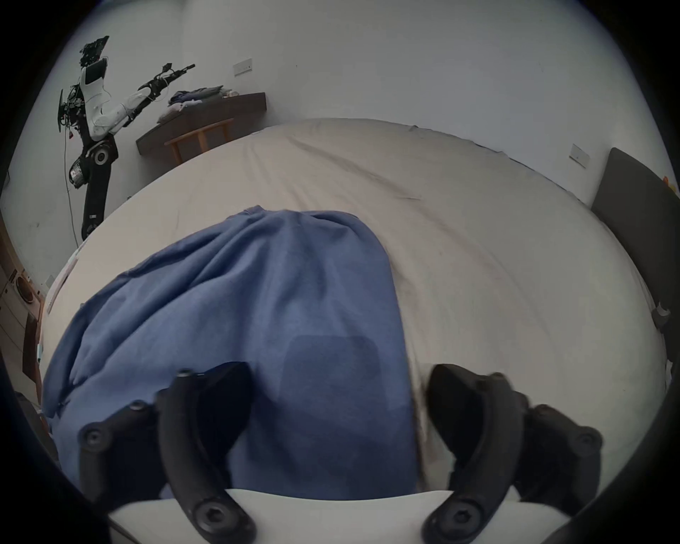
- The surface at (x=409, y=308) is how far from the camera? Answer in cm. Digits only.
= 12.3
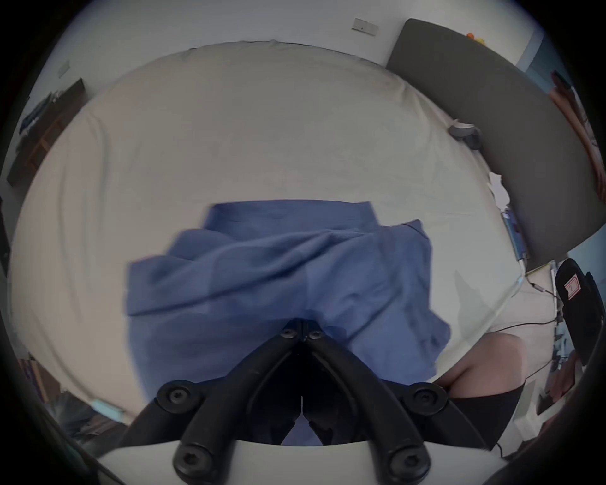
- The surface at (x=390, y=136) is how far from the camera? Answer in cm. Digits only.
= 26.8
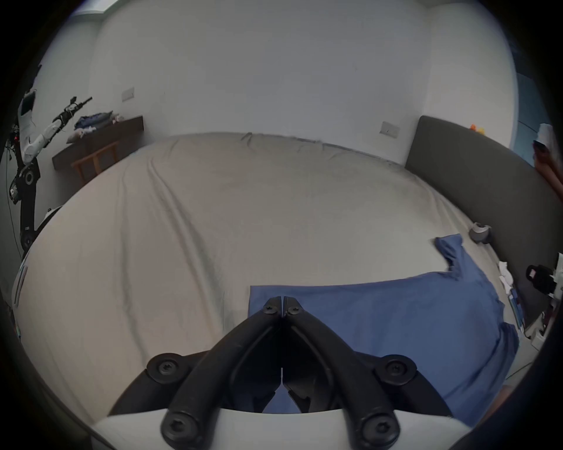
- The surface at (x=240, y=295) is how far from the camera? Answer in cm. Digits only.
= 20.6
